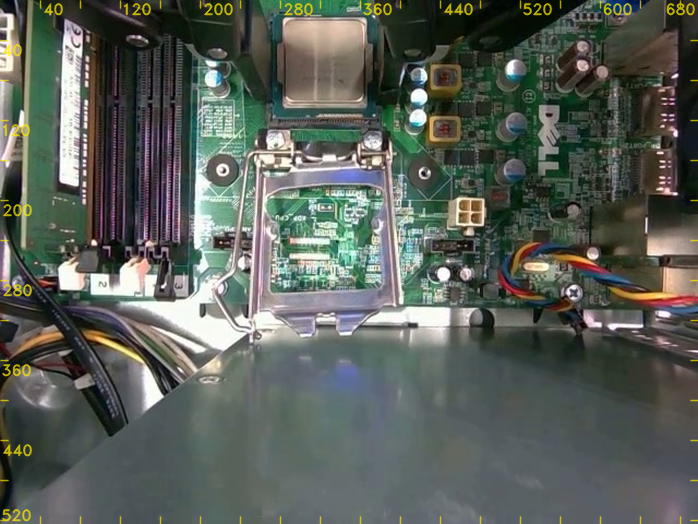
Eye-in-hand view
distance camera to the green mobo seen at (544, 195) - 160 millimetres
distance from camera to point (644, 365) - 111 millimetres
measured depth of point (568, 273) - 161 millimetres
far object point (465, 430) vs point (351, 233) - Point (351, 233)
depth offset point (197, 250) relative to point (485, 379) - 64 millimetres
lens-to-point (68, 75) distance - 138 millimetres
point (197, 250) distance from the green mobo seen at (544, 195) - 131 millimetres
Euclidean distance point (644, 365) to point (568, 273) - 55 millimetres
